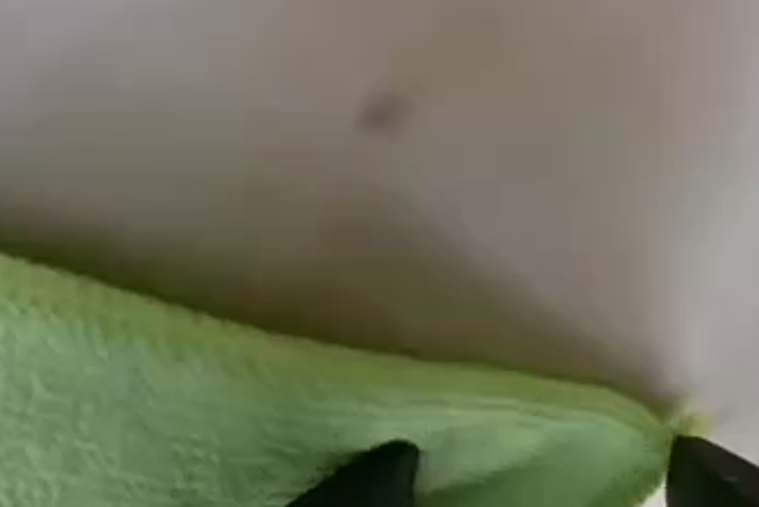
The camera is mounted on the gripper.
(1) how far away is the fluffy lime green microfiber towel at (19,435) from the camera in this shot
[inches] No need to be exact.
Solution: ~4 in
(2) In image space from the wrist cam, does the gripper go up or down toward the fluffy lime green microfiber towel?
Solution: up
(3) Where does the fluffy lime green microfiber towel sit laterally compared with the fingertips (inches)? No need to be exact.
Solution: left: 3 in
